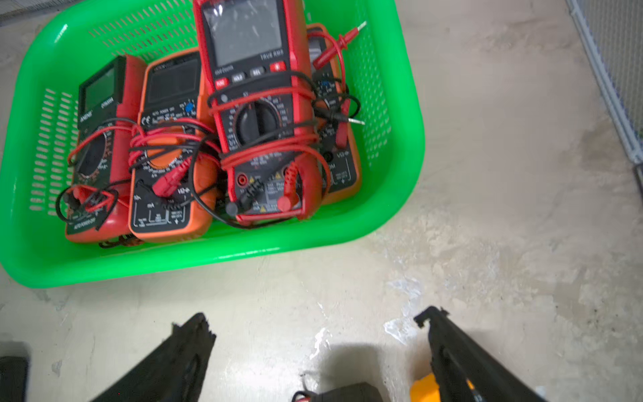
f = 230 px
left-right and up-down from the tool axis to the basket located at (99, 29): 24.4 cm to the left, then 13.4 cm up
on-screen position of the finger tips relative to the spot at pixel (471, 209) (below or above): below
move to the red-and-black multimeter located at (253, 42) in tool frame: 4.8 cm to the left, then 11.0 cm up, then 13.3 cm forward
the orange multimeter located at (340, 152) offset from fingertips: 2.1 cm to the right, then 2.7 cm up, then 15.6 cm forward
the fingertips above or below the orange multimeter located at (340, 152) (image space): below
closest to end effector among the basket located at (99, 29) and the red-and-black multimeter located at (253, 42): the red-and-black multimeter
